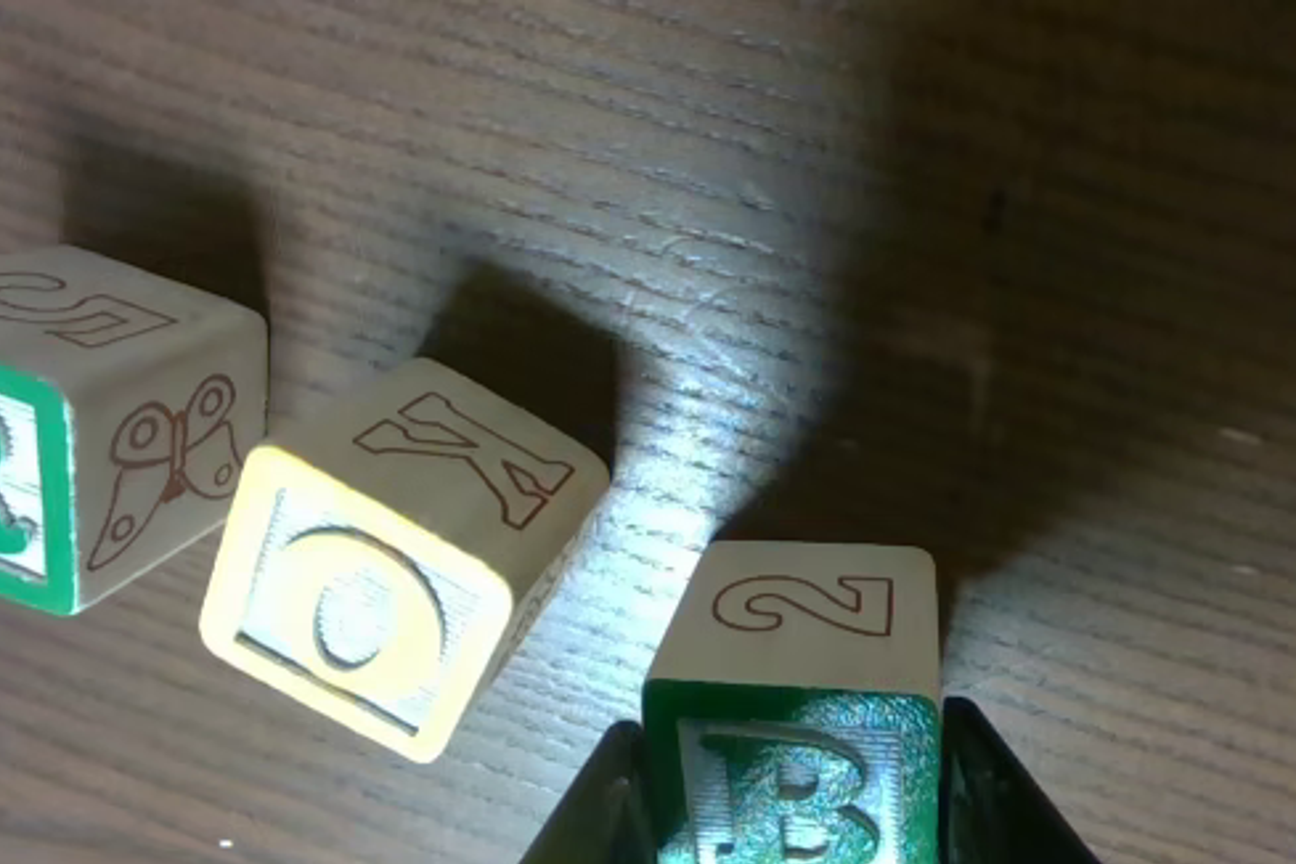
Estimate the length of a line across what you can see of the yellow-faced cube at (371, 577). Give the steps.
Actual size: about 4.1 cm
Edge pixels: (305, 701), (476, 384)
Apparent size = sqrt((476 - 305)^2 + (701 - 384)^2) = 360 px
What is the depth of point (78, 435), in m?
0.09
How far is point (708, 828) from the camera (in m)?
0.09
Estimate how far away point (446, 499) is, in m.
0.09
